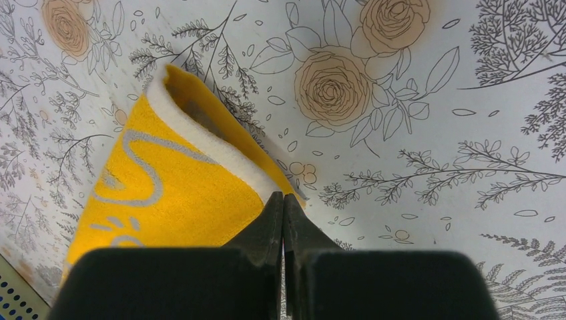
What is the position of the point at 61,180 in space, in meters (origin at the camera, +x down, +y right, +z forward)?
(0.017, -0.223, 0.285)

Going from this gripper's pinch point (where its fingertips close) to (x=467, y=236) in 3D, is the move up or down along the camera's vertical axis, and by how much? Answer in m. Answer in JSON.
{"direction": "down", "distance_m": 0.021}

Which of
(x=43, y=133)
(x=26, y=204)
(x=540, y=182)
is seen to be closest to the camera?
(x=540, y=182)

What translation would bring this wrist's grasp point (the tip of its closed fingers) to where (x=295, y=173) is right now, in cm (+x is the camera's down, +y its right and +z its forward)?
(-1.2, 0.7, 2.5)

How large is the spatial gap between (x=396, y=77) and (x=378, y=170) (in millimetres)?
49

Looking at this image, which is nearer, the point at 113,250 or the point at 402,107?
the point at 113,250

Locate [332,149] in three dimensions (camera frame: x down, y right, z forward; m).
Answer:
(-0.008, 0.026, 0.158)

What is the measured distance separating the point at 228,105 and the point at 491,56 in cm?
12.8

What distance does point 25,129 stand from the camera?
26.5cm

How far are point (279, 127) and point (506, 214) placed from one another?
0.401 ft

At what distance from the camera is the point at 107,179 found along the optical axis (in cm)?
21.6

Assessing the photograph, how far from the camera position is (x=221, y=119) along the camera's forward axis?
17.1 centimetres

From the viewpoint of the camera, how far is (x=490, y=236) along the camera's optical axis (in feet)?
0.483

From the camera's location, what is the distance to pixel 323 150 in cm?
16.0

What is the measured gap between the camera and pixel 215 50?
0.514 feet

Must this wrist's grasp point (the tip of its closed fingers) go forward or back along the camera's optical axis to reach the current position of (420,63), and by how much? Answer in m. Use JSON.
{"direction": "back", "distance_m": 0.026}

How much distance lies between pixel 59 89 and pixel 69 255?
0.209 metres

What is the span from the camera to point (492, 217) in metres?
0.142

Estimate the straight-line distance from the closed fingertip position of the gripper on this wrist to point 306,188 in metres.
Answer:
0.031

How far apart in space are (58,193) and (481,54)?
375mm

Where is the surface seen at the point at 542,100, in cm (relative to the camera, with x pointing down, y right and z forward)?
(-2.5, 10.2, 11.4)

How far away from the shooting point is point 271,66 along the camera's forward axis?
14.9 cm

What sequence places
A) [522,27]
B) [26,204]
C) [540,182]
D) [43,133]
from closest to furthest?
1. [522,27]
2. [540,182]
3. [43,133]
4. [26,204]

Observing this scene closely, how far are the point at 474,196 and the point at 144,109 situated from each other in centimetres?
18.0

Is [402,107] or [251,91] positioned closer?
[402,107]

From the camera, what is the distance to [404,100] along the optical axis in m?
0.133
